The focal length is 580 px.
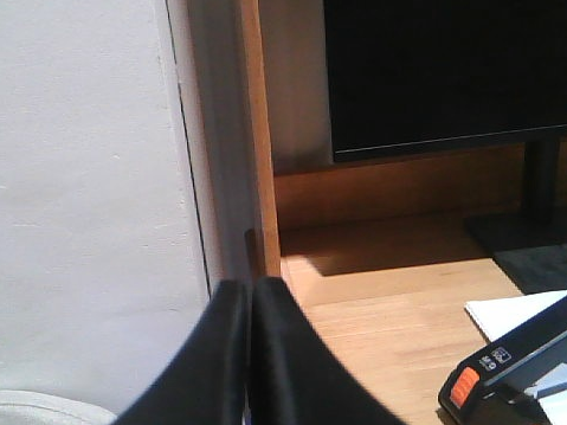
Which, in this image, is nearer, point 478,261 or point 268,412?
point 268,412

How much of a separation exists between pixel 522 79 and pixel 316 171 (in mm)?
274

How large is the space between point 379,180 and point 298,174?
0.112 metres

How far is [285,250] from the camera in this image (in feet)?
2.437

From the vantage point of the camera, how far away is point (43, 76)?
0.446m

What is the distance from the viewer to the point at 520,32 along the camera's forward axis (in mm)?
570

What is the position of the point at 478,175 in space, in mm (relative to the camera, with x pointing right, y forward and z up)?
(260, 803, 50)

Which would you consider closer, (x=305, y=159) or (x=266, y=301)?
(x=266, y=301)

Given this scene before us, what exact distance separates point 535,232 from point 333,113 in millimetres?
308

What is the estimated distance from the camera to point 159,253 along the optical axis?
0.530 meters

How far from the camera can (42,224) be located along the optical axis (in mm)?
500

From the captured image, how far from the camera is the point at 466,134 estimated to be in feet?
2.005

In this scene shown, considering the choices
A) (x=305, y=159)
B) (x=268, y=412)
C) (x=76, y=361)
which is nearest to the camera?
(x=268, y=412)

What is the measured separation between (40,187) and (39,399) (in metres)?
0.206

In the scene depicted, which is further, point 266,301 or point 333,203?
point 333,203

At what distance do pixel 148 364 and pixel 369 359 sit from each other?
0.214 meters

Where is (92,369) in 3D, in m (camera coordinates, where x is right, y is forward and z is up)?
(-0.186, 0.576, -0.154)

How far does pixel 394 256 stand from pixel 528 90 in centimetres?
23.6

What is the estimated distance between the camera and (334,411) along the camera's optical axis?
0.243 ft

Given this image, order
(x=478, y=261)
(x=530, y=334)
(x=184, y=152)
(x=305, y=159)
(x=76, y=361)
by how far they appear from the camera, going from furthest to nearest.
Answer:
(x=305, y=159) > (x=478, y=261) > (x=76, y=361) > (x=184, y=152) > (x=530, y=334)

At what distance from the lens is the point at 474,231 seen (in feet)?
2.405

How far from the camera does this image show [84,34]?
438 millimetres

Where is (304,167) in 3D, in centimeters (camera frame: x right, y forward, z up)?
(2.8, 78.3, 6.0)
